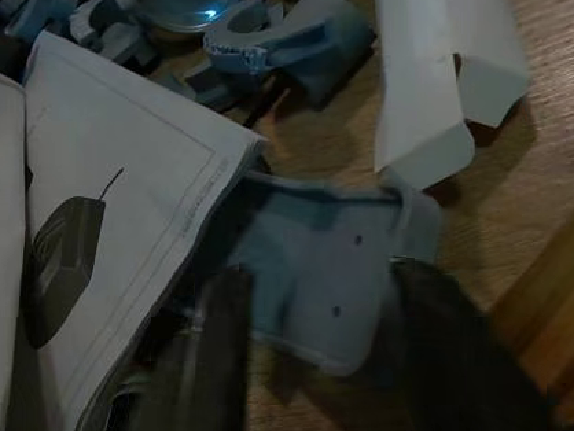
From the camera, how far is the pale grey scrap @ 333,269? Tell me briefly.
13.5 centimetres, roughly.
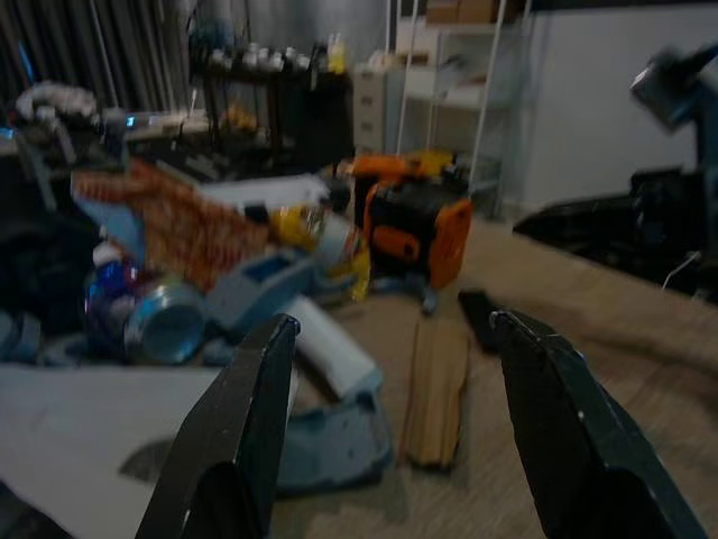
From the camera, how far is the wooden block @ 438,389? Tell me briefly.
31.5 centimetres, roughly.
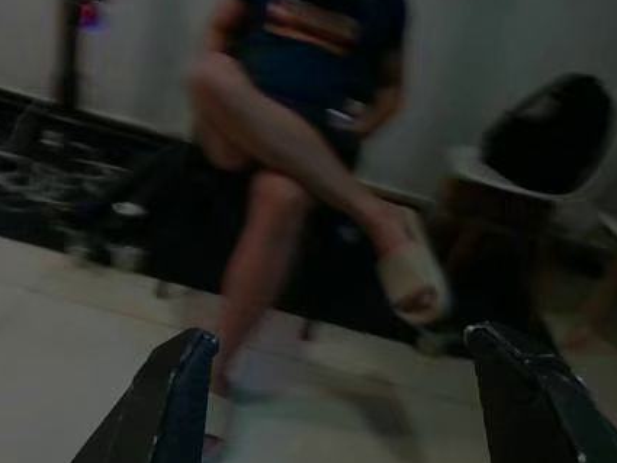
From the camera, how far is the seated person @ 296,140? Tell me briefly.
103.0 centimetres, roughly.
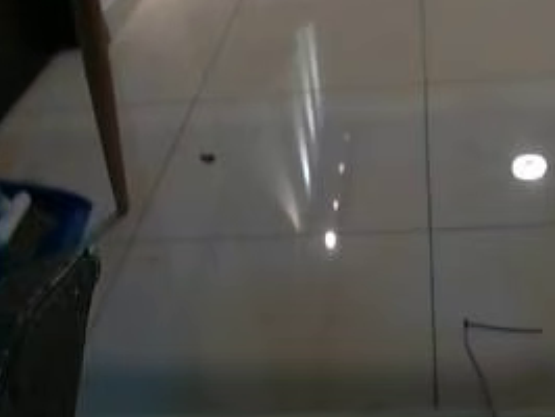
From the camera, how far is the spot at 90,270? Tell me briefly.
11.2 centimetres, roughly.
